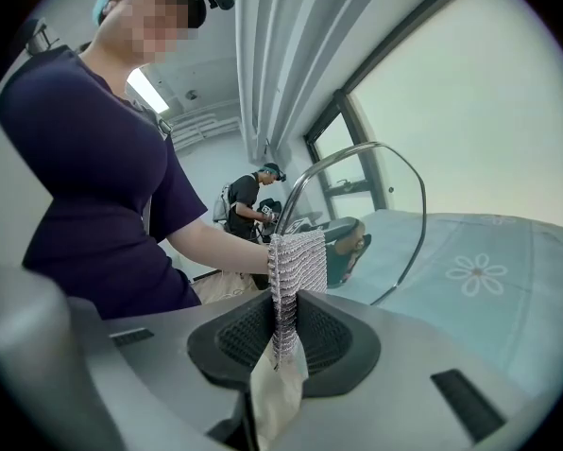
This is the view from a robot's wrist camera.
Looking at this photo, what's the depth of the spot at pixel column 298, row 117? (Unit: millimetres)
1322 millimetres
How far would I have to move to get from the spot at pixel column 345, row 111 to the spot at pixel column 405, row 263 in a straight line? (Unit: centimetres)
132.8 centimetres
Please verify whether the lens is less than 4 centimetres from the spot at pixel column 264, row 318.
no
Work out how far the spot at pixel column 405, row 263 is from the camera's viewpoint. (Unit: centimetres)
31.0 centimetres
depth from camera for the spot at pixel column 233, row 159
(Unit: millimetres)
2700 millimetres
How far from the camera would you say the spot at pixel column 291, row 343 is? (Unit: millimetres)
102 millimetres
